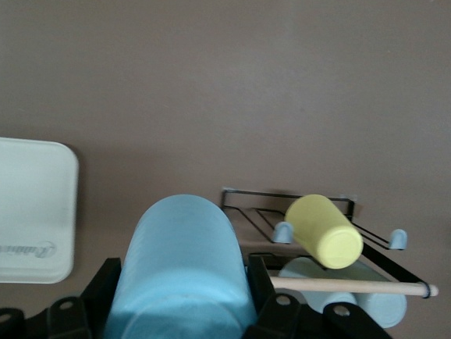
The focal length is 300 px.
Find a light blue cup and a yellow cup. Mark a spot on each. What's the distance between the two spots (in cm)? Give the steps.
Light blue cup: pixel (182, 287), depth ≈ 11.3 cm
Yellow cup: pixel (323, 230), depth ≈ 36.3 cm
Gap across the image ≈ 15.7 cm
Depth gap = 36.3 - 11.3 = 25.0 cm
Distance = √(gap across the image² + depth gap²) = √(15.7² + 25.0²) = 29.5 cm
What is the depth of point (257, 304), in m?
0.122
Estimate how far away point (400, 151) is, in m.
0.530
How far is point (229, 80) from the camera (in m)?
0.473
